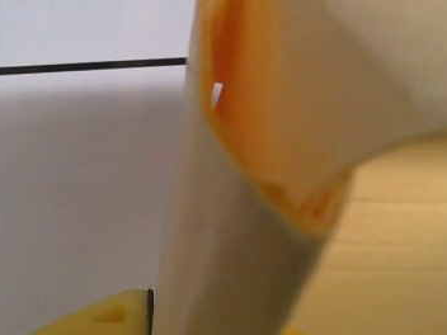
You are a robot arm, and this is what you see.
(1) Find the depth of pixel column 415, row 306. I need it in m.
Solution: Around 0.143 metres
(2) Answer this for the image: pixel column 41, row 287 closer to the camera than pixel column 300, row 6?
Solution: No
(3) Estimate how far from the lens pixel column 89, row 220 is. I need it in m.
Solution: Around 0.140 metres
(4) For pixel column 166, row 6 and pixel column 68, row 108, whose distance to the camera is larger?
Solution: Pixel column 166, row 6
(5) Please give distance of pixel column 89, row 220 from pixel column 166, row 6. I need it in m.
Solution: Around 0.104 metres
